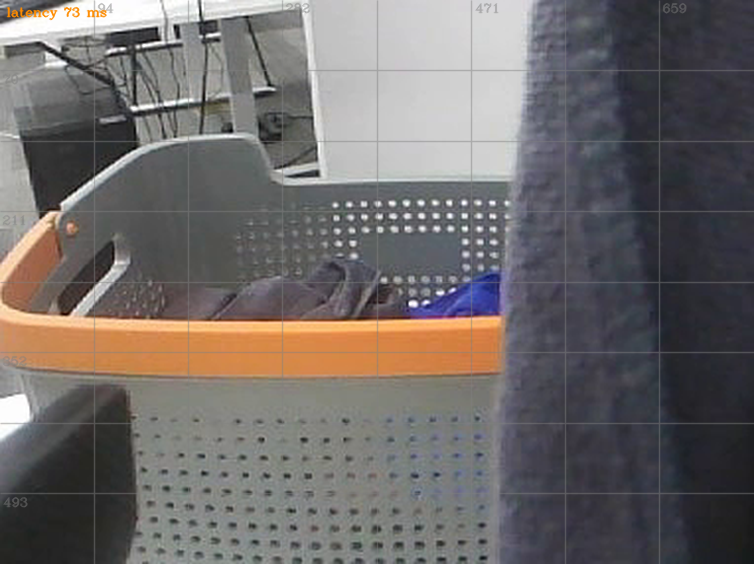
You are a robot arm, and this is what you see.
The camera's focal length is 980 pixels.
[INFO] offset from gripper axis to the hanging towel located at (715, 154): 2.5 centimetres right, then 4.2 centimetres up
